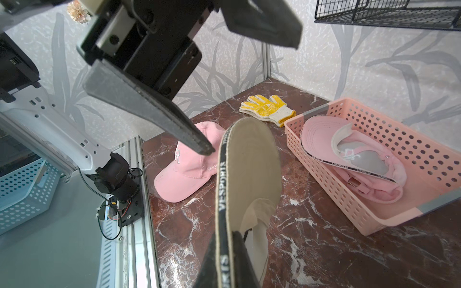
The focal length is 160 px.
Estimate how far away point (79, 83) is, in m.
0.579
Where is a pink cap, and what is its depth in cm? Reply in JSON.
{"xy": [192, 168], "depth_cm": 45.7}
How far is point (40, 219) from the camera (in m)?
0.547
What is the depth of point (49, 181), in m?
0.606
